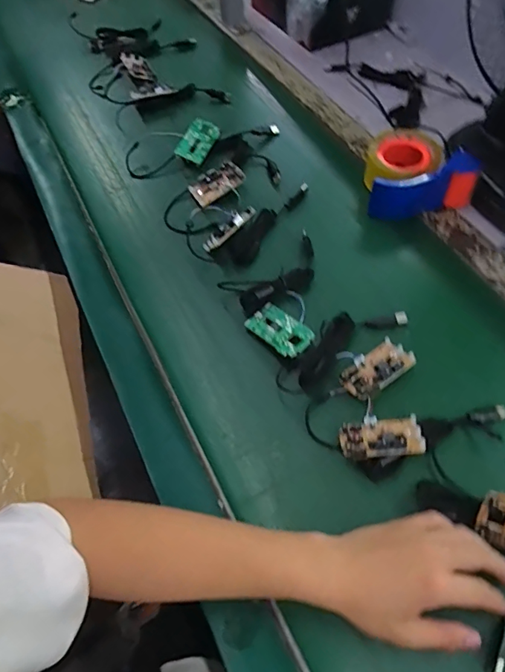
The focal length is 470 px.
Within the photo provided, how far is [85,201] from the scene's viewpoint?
2.381ft

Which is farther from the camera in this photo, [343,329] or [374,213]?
[374,213]

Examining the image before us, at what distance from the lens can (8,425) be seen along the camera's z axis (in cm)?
60.3

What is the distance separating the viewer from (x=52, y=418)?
0.628 m

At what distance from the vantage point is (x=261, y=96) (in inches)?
33.24

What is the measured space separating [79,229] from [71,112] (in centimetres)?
31.8

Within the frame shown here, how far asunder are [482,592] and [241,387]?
299mm

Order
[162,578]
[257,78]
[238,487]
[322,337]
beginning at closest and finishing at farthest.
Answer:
[162,578], [238,487], [322,337], [257,78]

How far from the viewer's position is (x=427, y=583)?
369 mm

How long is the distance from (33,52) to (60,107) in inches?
11.02

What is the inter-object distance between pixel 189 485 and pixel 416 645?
0.241 m

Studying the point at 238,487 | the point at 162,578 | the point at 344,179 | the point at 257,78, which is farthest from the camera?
the point at 257,78

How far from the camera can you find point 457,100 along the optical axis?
82.2cm

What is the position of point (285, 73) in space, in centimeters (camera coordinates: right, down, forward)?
(6.2, -49.8, 89.6)

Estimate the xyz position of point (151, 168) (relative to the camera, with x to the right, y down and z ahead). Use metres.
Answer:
(-0.162, -0.271, 0.762)

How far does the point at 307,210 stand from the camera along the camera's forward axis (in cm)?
69.8

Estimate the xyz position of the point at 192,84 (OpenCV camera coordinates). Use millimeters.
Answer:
(-111, -467, 875)

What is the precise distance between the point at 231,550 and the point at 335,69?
2.801 feet

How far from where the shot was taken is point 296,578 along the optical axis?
1.294ft

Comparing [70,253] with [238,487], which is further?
[70,253]

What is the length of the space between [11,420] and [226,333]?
0.977 feet

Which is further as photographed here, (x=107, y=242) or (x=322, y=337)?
(x=107, y=242)

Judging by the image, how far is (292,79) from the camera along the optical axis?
88.7 centimetres
